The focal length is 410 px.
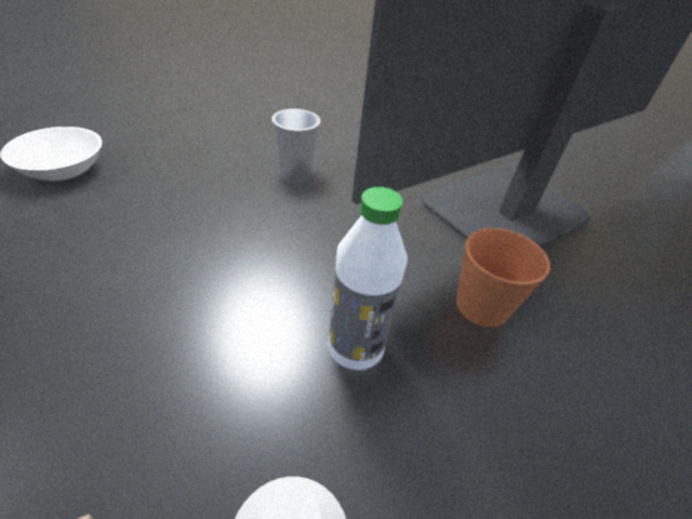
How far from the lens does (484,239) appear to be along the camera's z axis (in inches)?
18.37

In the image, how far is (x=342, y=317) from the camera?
1.208 ft

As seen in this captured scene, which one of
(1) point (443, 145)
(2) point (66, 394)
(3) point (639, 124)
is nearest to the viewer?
(2) point (66, 394)

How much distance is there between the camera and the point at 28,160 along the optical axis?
1.976 ft

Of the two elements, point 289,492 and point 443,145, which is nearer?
point 289,492

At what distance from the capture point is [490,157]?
0.514 meters

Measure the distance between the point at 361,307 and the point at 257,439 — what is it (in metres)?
0.143

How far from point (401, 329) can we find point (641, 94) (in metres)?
0.564

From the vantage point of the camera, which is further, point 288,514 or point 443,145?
point 443,145

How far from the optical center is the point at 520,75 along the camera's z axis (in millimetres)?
448

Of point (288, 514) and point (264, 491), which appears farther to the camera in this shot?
point (264, 491)

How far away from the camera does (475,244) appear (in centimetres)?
46.4

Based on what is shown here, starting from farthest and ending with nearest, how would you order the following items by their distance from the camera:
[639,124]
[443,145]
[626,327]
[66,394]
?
[639,124] → [626,327] → [443,145] → [66,394]

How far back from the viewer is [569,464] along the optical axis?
36.0 cm

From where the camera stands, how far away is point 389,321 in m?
0.380

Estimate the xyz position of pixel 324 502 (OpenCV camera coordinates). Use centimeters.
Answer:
(-1.2, 13.4, 22.9)

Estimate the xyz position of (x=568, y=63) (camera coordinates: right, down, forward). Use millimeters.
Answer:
(250, -221, 467)

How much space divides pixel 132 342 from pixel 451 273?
1.212 feet

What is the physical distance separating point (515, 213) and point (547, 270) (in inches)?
7.66

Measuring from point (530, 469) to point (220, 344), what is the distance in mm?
306

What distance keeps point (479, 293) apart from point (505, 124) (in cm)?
20.8

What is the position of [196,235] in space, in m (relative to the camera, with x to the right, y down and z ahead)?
(-0.193, -0.031, 0.535)

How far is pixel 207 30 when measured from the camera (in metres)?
1.171
